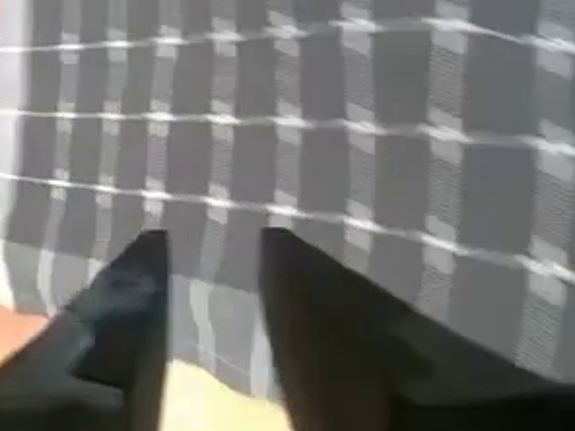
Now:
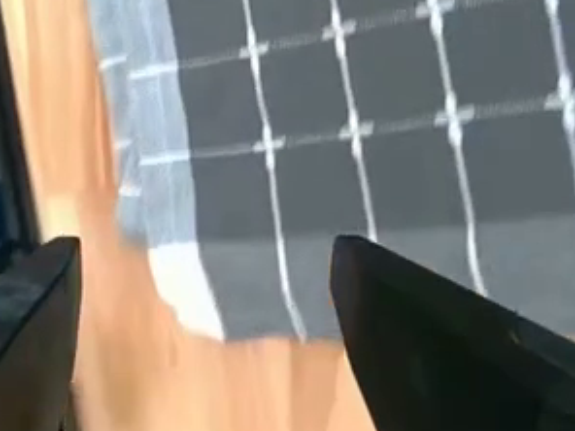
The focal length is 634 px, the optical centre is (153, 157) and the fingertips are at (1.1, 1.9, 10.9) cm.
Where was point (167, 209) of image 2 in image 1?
out of view
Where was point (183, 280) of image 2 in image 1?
out of view
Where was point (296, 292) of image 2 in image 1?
[52, 287]
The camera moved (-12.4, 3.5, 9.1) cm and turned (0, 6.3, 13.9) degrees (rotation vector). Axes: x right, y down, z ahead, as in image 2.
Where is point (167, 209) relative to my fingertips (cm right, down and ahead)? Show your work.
Same point in image 1: out of view, so can't triangulate
Depth ≈ 25.6 cm
Right of the camera = (x - centre x) * depth / focal length = (167 - 153) * 25.6 / 634 = 0.6 cm
Down from the camera = (y - centre y) * depth / focal length = (209 - 157) * 25.6 / 634 = 2.1 cm
Offset = (right, down, depth) - fingertips = (0.6, 2.1, 25.6) - (1.1, 1.9, 10.9) = (-0.5, 0.2, 14.7) cm
Would closing now pinch that exact spot? no
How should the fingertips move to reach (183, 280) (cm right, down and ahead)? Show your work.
Same point in image 1: out of view, so can't triangulate
Depth ≈ 25.5 cm
Right of the camera = (x - centre x) * depth / focal length = (183 - 153) * 25.5 / 634 = 1.2 cm
Down from the camera = (y - centre y) * depth / focal length = (280 - 157) * 25.5 / 634 = 4.9 cm
Offset = (right, down, depth) - fingertips = (1.2, 4.9, 25.5) - (1.1, 1.9, 10.9) = (0.1, 3.0, 14.6) cm
Would closing now pinch that exact spot? no
